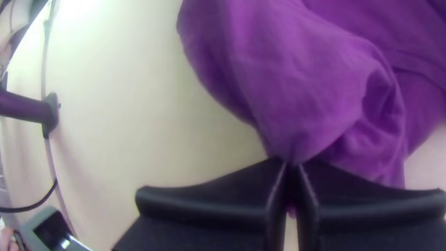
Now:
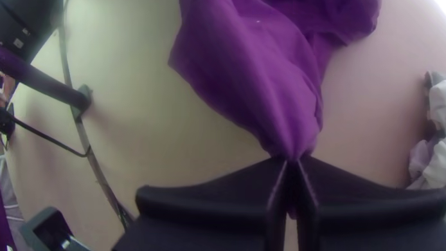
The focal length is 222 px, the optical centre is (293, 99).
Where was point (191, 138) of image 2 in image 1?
hidden
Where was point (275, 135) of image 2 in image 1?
on the gripper
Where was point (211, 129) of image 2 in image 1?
hidden
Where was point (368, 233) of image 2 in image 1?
on the gripper
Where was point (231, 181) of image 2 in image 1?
on the gripper
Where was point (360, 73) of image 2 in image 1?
out of view
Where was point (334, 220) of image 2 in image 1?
on the gripper
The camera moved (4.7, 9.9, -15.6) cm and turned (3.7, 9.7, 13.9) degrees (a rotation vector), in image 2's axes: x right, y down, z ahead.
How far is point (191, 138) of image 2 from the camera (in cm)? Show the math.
Same point in image 1: hidden, so can't triangulate
Depth ~ 26.8 cm
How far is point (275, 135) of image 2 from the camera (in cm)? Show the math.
Same point in image 1: it moves with the camera, so can't triangulate
Depth ~ 10.8 cm
